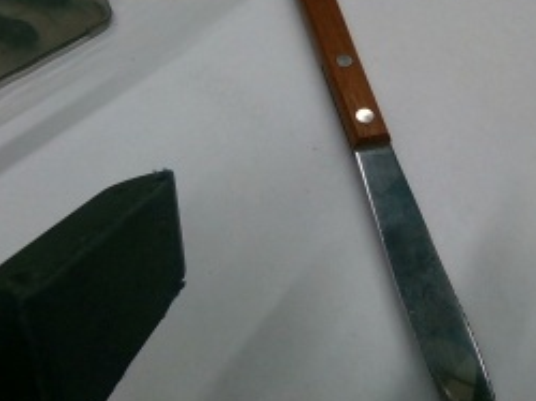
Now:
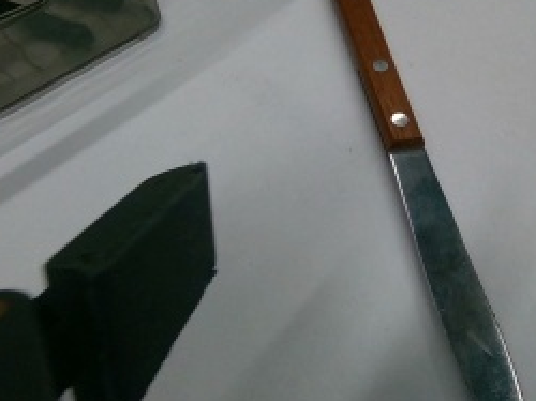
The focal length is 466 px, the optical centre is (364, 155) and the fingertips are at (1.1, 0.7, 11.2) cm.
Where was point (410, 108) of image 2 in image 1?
[376, 104]
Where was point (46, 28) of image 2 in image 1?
out of view
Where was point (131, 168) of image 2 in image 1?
[81, 174]
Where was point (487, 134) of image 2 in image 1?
[456, 128]
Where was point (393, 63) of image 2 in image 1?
[358, 58]
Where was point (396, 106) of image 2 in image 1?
[361, 102]
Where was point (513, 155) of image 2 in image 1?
[483, 150]
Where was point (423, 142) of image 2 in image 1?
[389, 139]
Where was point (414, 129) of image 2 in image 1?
[380, 126]
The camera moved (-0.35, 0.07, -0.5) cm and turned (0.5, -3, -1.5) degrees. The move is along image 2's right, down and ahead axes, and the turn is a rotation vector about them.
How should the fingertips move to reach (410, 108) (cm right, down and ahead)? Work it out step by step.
Same point in image 1: (376, 104)
Lens distortion: small
With the camera's turn undone = (376, 104) rotated by (-0.5, 3, 1.5) degrees = (402, 109)
Shift in x = 402 − 410 = -8 px, too small to triangulate
Estimated depth ≈ 16.5 cm
Right of the camera = (x − centre x) × depth ÷ focal length = (410 − 364) × 16.5 ÷ 466 = 1.6 cm
Down from the camera = (y − centre y) × depth ÷ focal length = (108 − 155) × 16.5 ÷ 466 = -1.7 cm
From the fingertips = (right, down, depth) − fingertips = (1.6, -1.7, 16.5) − (1.1, 0.7, 11.2) = (0.5, -2.4, 5.3) cm
If I closed now, would that point be between the fingertips? no
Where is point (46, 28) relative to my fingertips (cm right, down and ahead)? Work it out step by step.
Same point in image 1: out of view, so can't triangulate
Estimated depth ≈ 15.5 cm
Right of the camera = (x − centre x) × depth ÷ focal length = (46 − 364) × 15.5 ÷ 466 = -10.6 cm
Down from the camera = (y − centre y) × depth ÷ focal length = (28 − 155) × 15.5 ÷ 466 = -4.2 cm
From the fingertips = (right, down, depth) − fingertips = (-10.6, -4.2, 15.5) − (1.1, 0.7, 11.2) = (-11.7, -4.9, 4.3) cm
If I closed now, would that point be between the fingertips? no
